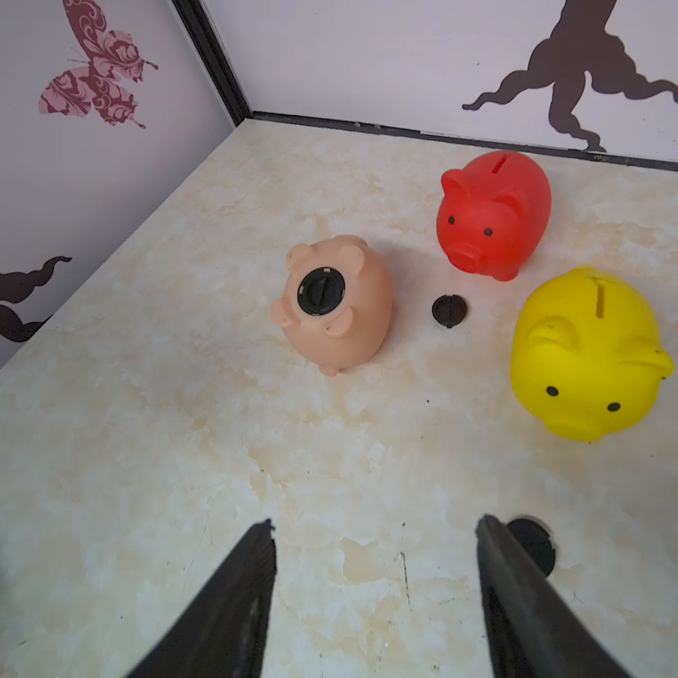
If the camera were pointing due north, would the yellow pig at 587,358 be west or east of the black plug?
east
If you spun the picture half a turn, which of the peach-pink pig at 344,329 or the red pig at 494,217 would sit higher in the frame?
the peach-pink pig
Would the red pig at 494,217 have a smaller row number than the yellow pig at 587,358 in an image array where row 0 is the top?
yes
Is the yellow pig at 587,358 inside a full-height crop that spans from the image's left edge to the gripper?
no
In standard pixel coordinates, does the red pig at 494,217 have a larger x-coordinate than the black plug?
yes
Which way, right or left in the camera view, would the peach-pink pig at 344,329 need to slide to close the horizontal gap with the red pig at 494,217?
right
